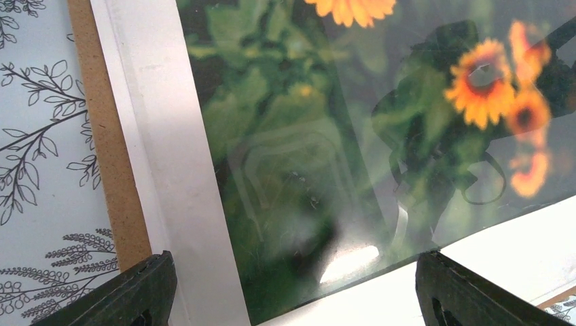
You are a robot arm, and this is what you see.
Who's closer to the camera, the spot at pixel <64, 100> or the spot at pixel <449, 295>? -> the spot at pixel <449, 295>
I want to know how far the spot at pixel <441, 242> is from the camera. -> 139 mm
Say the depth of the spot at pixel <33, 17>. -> 92 mm
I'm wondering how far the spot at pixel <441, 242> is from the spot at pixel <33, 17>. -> 181 mm
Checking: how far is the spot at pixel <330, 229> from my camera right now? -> 119 mm
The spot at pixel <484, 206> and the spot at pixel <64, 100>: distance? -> 186 mm
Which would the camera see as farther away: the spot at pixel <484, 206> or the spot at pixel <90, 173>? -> the spot at pixel <484, 206>
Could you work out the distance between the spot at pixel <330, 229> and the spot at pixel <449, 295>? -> 51 mm
